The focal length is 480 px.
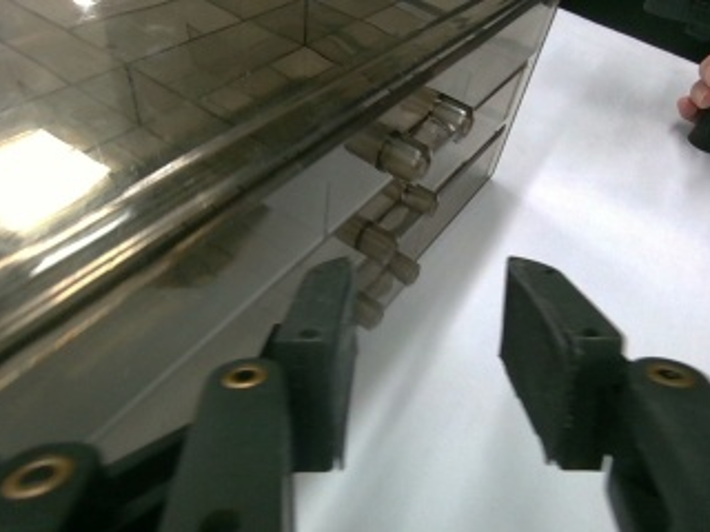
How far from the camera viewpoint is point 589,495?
0.501ft

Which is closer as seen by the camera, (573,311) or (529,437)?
(573,311)

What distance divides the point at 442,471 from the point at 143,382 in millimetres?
112

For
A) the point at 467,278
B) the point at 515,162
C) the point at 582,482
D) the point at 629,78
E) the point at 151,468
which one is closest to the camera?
the point at 151,468

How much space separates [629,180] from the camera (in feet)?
0.889

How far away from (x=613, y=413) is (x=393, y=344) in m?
0.113

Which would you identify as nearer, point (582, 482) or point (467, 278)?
point (582, 482)

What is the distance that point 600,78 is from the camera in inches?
13.79

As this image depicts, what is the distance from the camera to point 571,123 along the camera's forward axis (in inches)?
11.95

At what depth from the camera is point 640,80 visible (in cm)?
35.9

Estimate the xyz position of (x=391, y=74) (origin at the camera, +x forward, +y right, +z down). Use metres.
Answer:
(0.092, 0.007, -0.037)

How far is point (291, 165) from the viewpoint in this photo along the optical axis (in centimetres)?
9.0

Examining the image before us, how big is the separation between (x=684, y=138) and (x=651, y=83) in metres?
0.074

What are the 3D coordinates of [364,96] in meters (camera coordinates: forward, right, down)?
(0.087, 0.002, -0.031)

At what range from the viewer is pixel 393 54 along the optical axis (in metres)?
0.097

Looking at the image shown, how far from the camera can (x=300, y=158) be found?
0.299ft
